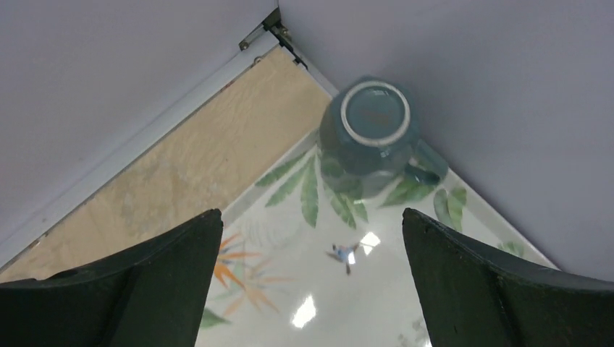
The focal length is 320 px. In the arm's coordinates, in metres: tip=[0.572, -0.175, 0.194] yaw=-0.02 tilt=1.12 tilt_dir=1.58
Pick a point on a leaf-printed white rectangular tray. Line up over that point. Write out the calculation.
Leaf-printed white rectangular tray: at (312, 288)
Where the gripper would land: (317, 256)
Error right in the picture ~ -0.005 m
Error up in the picture ~ -0.030 m
Picture right, in the arm's axes = (cos(yaw), sin(yaw)) = (cos(-0.02), sin(-0.02)) = (1.000, -0.020)
Picture up, in the arm's axes = (-sin(yaw), cos(yaw)) = (0.020, 1.000)
Move = error right * picture right + error up * picture up = -0.005 * (1.000, -0.020) + (-0.030) * (0.020, 1.000) = (-0.006, -0.030) m
Target = tip + move = (0.572, -0.175) + (-0.006, -0.030) = (0.566, -0.205) m
Distance to move = sqrt((-0.006)**2 + (-0.030)**2) = 0.031 m
Lined up before moving (within 0.02 m)? 0.031 >= 0.02, so no
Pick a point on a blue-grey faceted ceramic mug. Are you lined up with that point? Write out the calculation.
Blue-grey faceted ceramic mug: at (369, 141)
Where the gripper would land: (317, 256)
Error right in the picture ~ 0.038 m
Error up in the picture ~ 0.069 m
Picture right, in the arm's axes = (cos(yaw), sin(yaw)) = (cos(-0.02), sin(-0.02)) = (1.000, -0.020)
Picture up, in the arm's axes = (-sin(yaw), cos(yaw)) = (0.020, 1.000)
Move = error right * picture right + error up * picture up = 0.038 * (1.000, -0.020) + 0.069 * (0.020, 1.000) = (0.039, 0.068) m
Target = tip + move = (0.572, -0.175) + (0.039, 0.068) = (0.611, -0.107) m
Distance to move = sqrt(0.039**2 + 0.068**2) = 0.078 m
Lined up (within 0.02 m)? 0.078 >= 0.02, so no
